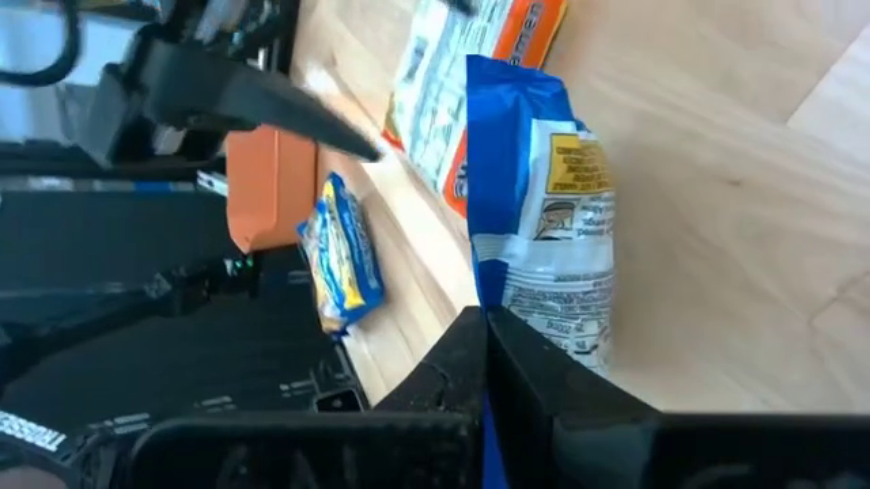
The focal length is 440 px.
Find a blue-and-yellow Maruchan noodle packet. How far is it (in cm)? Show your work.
Location: (336, 243)
Opposite edges: (323, 189), (357, 321)
Size in the image = √((357 − 323)² + (321 − 189)²) = 136 px
Actual size ≈ 12.8 cm
Depth = focal length × actual size ÷ size in the image = 440 × 12.8 ÷ 136 = 41.4 cm
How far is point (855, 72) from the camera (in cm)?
13.0
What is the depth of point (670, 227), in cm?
17.9
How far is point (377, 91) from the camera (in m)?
0.39
